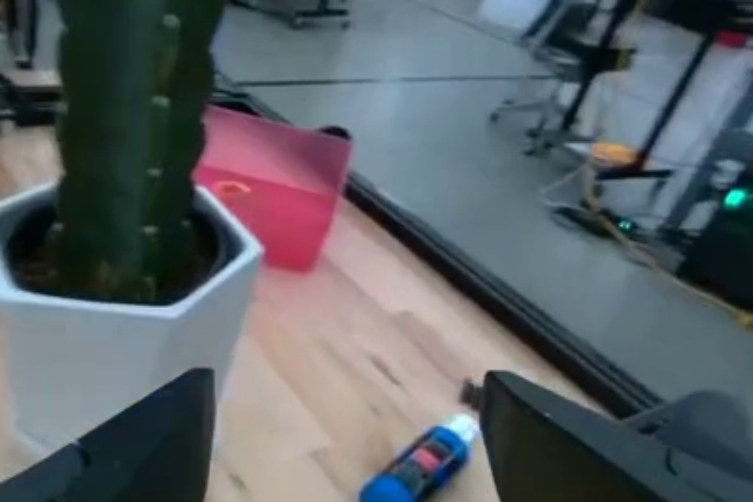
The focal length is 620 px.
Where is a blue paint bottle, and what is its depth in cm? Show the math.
Location: (395, 495)
Edge pixels: (402, 453), (438, 489)
Span in the image = √((438 − 402)² + (489 − 453)²) = 51 px
Physical span ≈ 2.9 cm
Depth = focal length × physical span ÷ span in the image = 620 × 2.9 ÷ 51 = 35.3 cm
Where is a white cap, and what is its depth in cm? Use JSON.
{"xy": [463, 425], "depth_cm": 40.6}
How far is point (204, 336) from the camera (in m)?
0.305
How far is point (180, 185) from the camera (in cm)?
28.1
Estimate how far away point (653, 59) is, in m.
3.187
